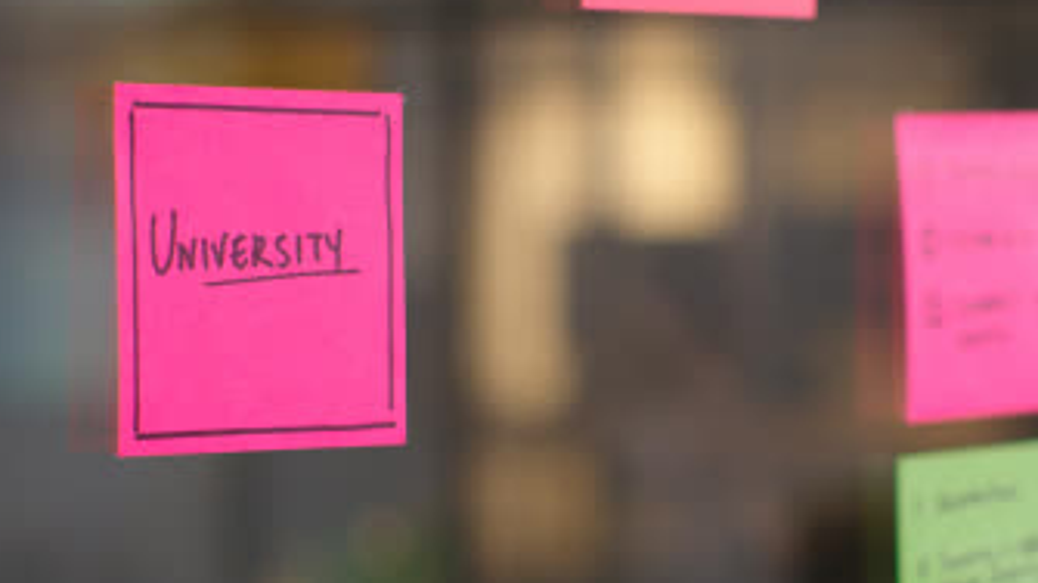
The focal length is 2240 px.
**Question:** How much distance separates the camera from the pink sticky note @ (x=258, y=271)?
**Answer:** 47.1 centimeters

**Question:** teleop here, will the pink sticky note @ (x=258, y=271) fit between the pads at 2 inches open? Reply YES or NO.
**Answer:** NO

